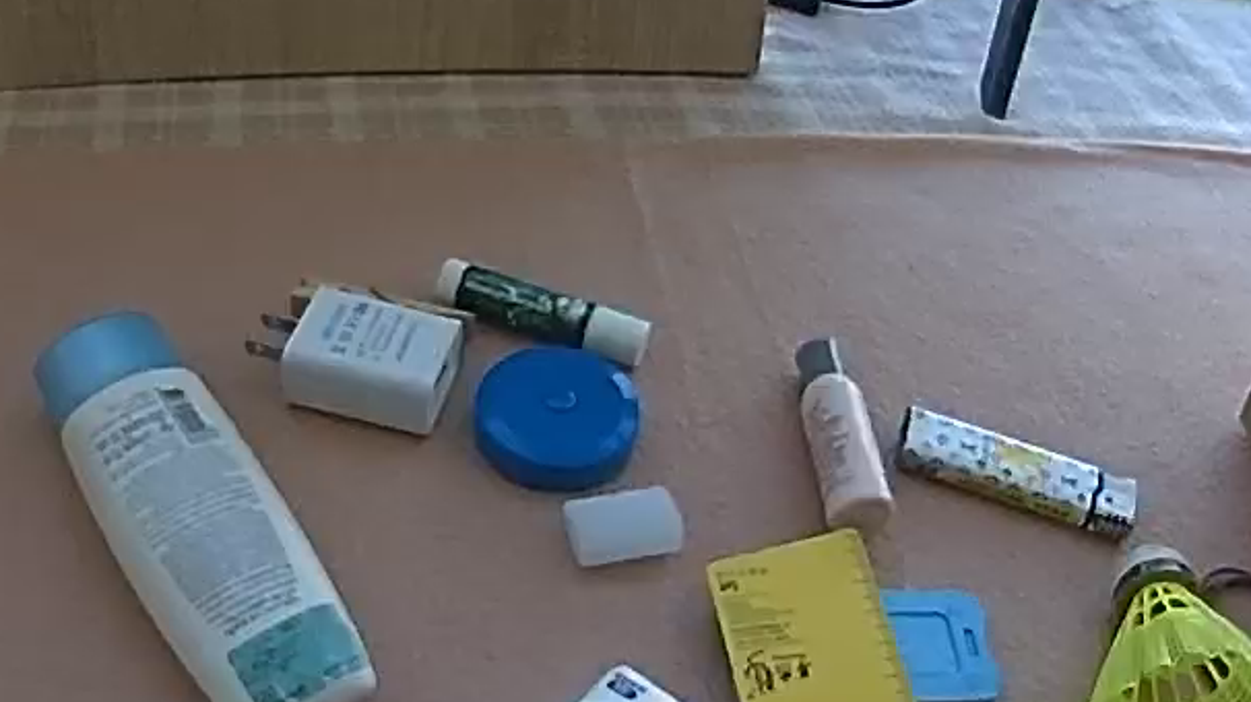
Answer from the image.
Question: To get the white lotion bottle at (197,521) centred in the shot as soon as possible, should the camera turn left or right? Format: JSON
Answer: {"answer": "left"}

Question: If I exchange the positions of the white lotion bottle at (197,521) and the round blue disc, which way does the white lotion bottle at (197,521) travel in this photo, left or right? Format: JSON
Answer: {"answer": "right"}

